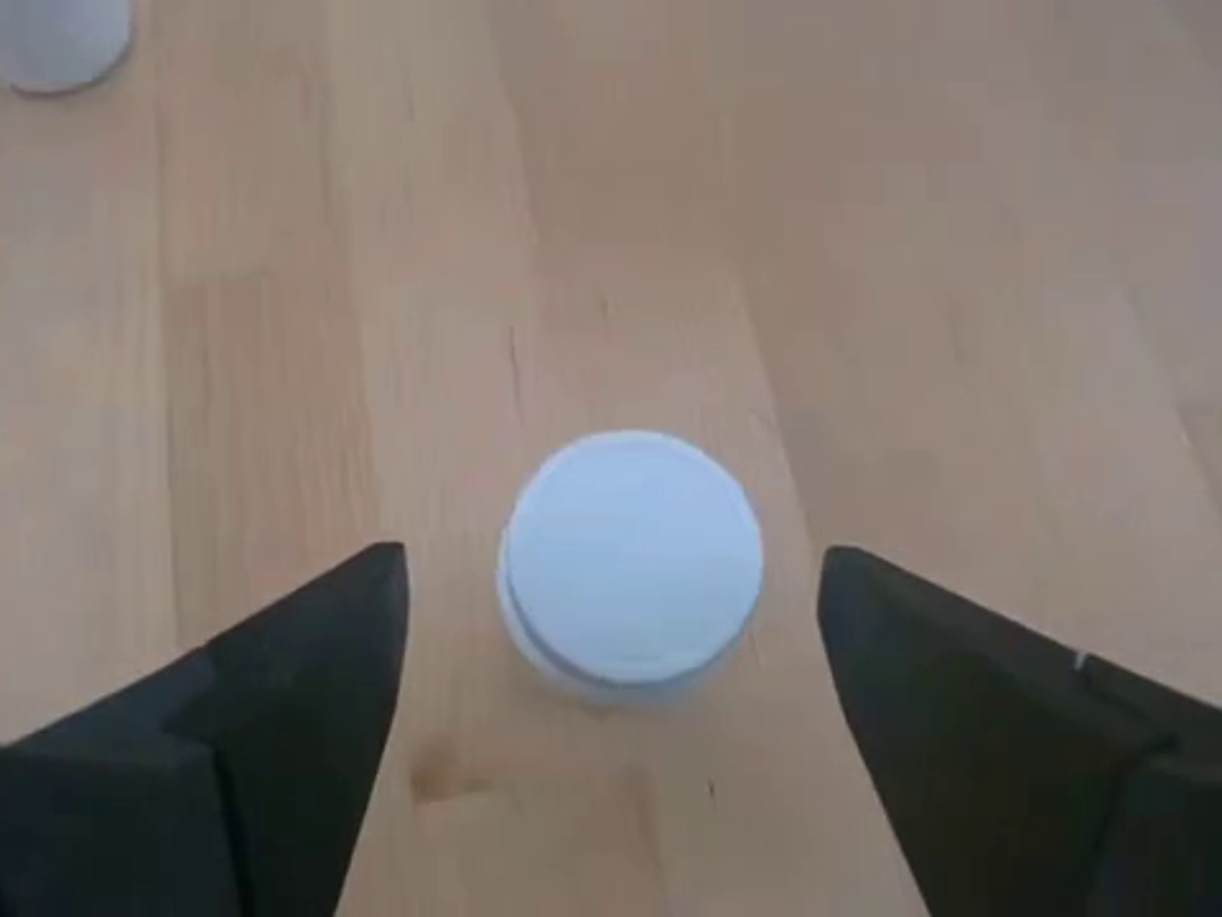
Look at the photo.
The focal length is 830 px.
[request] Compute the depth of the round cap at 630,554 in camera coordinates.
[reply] Roughly 10.6 cm
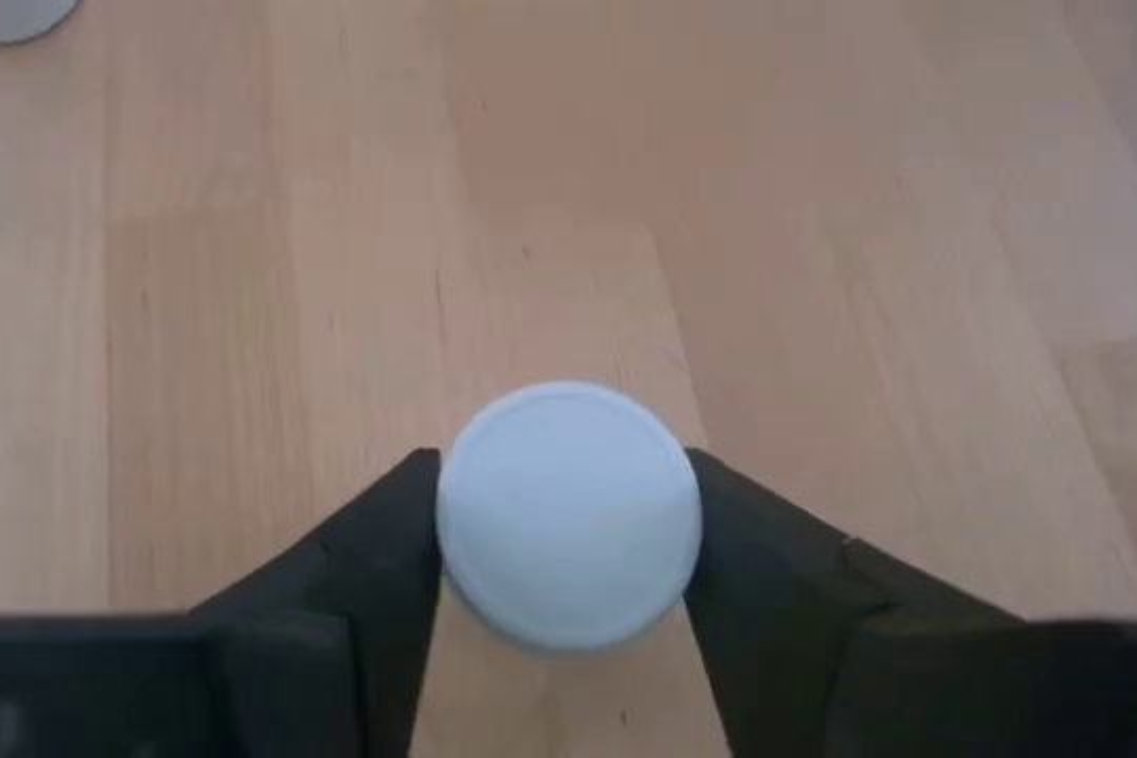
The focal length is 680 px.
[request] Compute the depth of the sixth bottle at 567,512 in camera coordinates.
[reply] Roughly 8.6 cm
